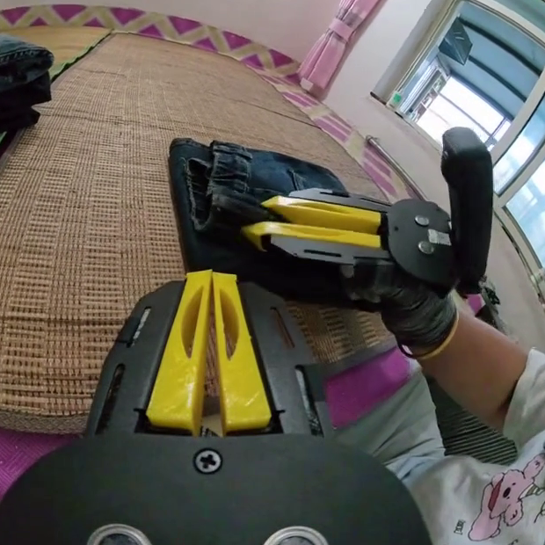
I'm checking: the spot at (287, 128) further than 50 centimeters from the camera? yes
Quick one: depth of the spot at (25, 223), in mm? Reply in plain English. Along the camera's viewing axis, the spot at (25, 223) is 173 millimeters out.
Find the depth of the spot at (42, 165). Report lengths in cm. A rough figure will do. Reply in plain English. The spot at (42, 165) appears at a camera distance of 22 centimeters.
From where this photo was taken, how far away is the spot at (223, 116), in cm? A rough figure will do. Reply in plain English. The distance from the camera to the spot at (223, 116) is 57 centimeters.
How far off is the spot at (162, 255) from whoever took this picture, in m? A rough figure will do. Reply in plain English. The camera is separated from the spot at (162, 255) by 0.26 meters.
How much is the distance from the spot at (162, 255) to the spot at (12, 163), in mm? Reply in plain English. The distance from the spot at (162, 255) to the spot at (12, 163) is 266 millimeters.
